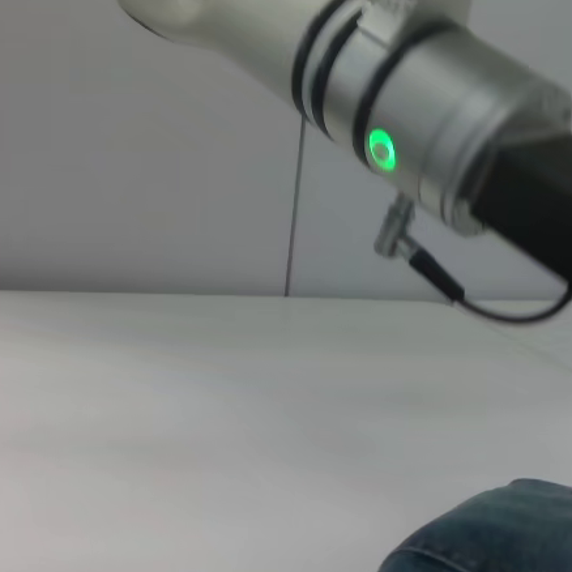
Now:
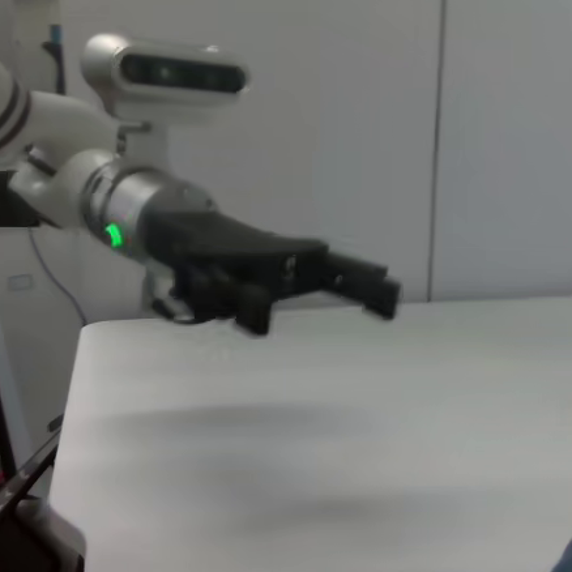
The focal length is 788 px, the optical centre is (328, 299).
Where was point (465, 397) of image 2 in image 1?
[307, 395]
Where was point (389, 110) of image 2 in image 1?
[257, 87]
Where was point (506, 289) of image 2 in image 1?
[366, 290]
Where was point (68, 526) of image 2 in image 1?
out of view
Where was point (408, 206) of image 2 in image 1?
[270, 193]
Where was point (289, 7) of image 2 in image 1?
out of view
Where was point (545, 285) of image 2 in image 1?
[406, 289]
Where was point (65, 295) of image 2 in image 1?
out of view
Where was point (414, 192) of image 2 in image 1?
[278, 178]
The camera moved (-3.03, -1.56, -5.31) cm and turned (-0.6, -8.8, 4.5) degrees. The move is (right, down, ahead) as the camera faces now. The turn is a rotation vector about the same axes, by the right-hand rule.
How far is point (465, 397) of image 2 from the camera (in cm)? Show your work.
In image 1: (307, 395)
Lens distortion: small
Without the rotation = (307, 395) rotated by (0.6, 8.8, -4.5) degrees = (436, 384)
Parallax in x = 436 − 465 = -29 px
Pixels from centre = 436 − 328 = 108 px
Depth = (focal length × move right − pixels from centre × move ahead) ÷ parallax = (788 × (-3.03) − 108 × (-5.31)) ÷ (-29) = (-2387.64 − (-573.48)) ÷ (-29) = -1814.16 ÷ (-29) = 62.6 cm
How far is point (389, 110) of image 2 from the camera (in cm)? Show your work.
In image 1: (257, 87)
Lens distortion: small
Without the rotation = (257, 87) rotated by (0.6, 8.8, -4.5) degrees = (361, 80)
Parallax in y = 80 − 110 = -30 px
Pixels from centre = 80 − 299 = -219 px
Depth = (focal length × move down − pixels from centre × move ahead) ÷ parallax = (788 × (-1.56) − (-219) × (-5.31)) ÷ (-30) = (-1229.28 − 1162.89) ÷ (-30) = -2392.17 ÷ (-30) = 79.7 cm
